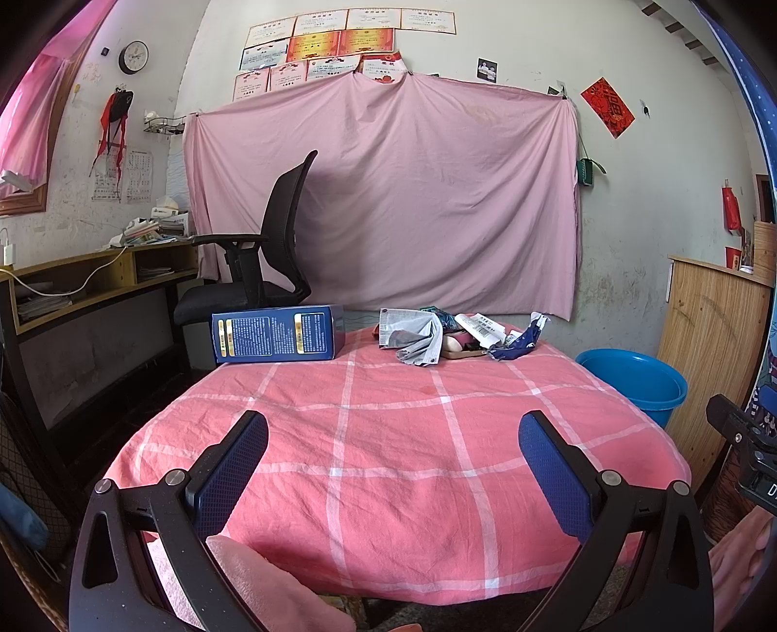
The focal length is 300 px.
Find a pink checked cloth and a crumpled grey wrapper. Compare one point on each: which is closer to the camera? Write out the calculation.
Pink checked cloth: pixel (389, 438), depth: about 25.8 cm
Crumpled grey wrapper: pixel (413, 336), depth: about 42.3 cm
Compare the depths: 25.8 < 42.3
Answer: pink checked cloth
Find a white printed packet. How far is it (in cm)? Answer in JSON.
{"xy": [481, 328], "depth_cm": 44.7}
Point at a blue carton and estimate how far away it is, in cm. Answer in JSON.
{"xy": [277, 336], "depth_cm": 40.4}
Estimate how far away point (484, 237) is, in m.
1.223
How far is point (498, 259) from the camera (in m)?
1.257
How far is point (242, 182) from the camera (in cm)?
114.5
